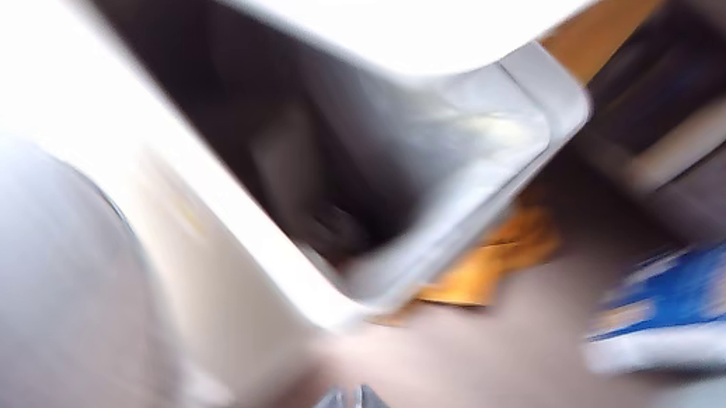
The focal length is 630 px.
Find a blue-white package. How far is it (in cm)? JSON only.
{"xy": [683, 310], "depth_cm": 106.7}
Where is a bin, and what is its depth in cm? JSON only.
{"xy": [487, 192], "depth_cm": 36.8}
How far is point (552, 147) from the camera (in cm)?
40.4
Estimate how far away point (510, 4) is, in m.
0.215
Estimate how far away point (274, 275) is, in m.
0.357
